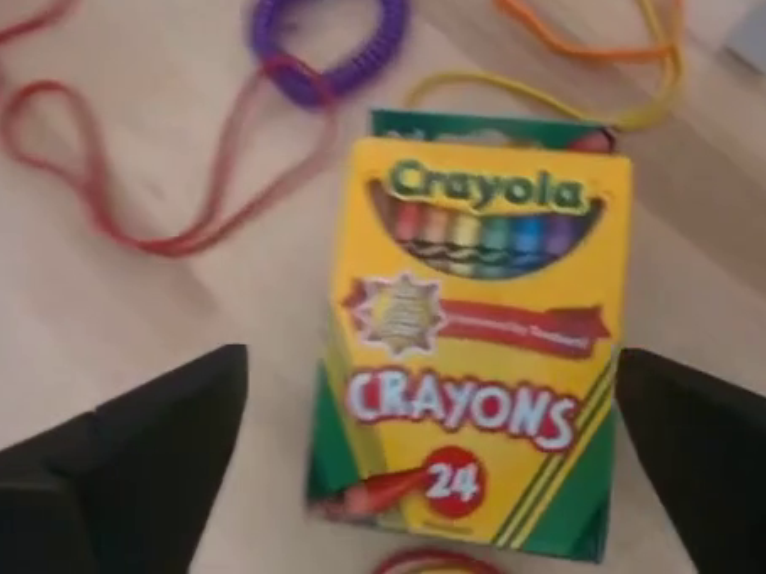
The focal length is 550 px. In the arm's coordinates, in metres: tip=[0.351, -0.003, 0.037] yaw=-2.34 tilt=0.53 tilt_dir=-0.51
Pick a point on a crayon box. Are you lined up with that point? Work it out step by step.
Crayon box: pixel (480, 355)
Spot straight below the gripper: (449, 366)
Gap right in the image ≈ 0.007 m
Gap up in the image ≈ 0.003 m
Image right, in the arm's axes = (cos(yaw), sin(yaw)) = (cos(-2.34), sin(-2.34)) = (-0.696, -0.718)
Image up, in the arm's axes = (-sin(yaw), cos(yaw)) = (0.718, -0.696)
Move = gap right · image right + gap up · image up = 0.007 · (-0.696, -0.718) + 0.003 · (0.718, -0.696) = (-0.003, -0.007) m
Target = tip + move = (0.351, -0.003) + (-0.003, -0.007) = (0.348, -0.010) m
Length of the move = √((-0.003)² + (-0.007)²) = 0.008 m
Lined up (within 0.02 m)? 0.008 < 0.02, so yes
